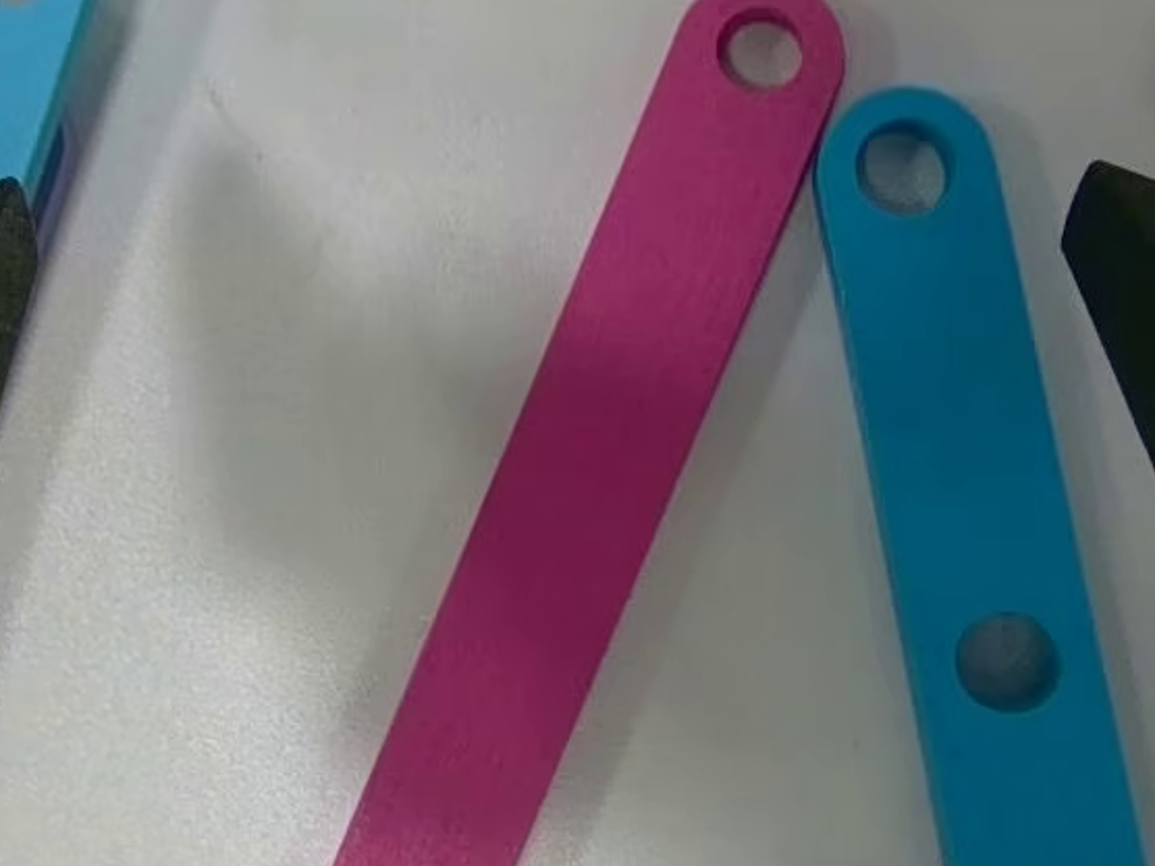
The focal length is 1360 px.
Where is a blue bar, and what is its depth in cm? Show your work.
Position in the image: (969, 507)
Edges: (884, 564), (1077, 525)
Span in pixels = sqrt((1077 - 884)^2 + (564 - 525)^2) = 197 px
Real span ≈ 1.9 cm
Depth = focal length * real span / span in pixels = 1360 * 1.9 / 197 = 13.1 cm
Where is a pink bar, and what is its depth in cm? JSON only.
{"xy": [591, 464], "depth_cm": 14.1}
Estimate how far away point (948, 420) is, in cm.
13.5
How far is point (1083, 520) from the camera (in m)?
0.138
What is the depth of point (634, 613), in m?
0.146
